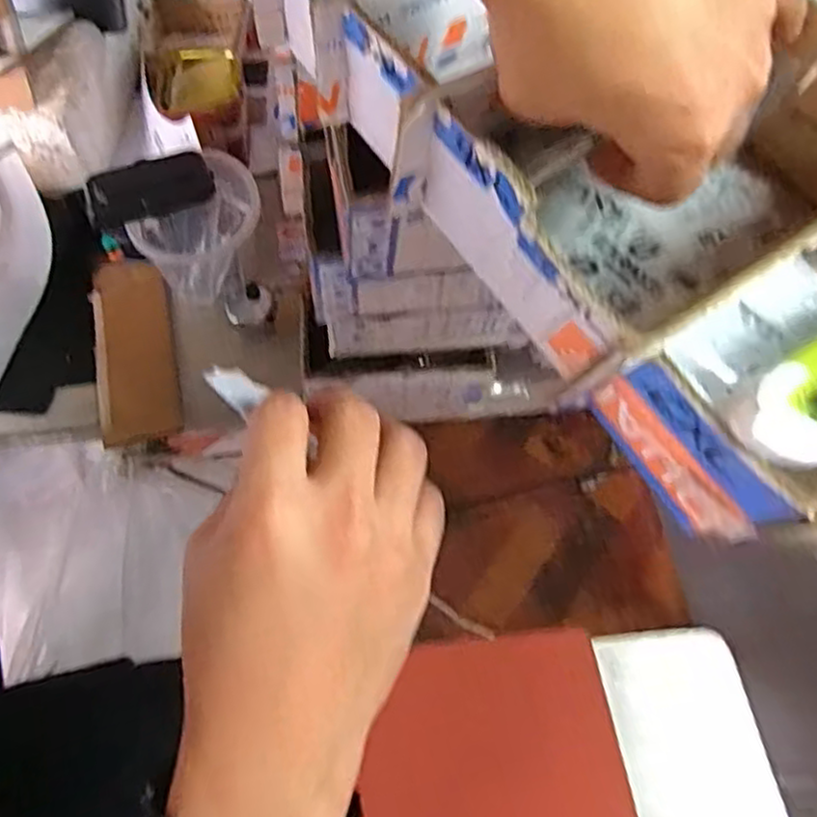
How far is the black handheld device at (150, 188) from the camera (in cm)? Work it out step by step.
Edges: (90, 211), (211, 172)
Physical size ≈ 11.1 cm
Apparent size = √((211 - 90)² + (211 - 172)²) = 127 px
Focal length ≈ 710 px
Depth = focal length × physical size / apparent size = 710 × 11.1 / 127 = 62.1 cm
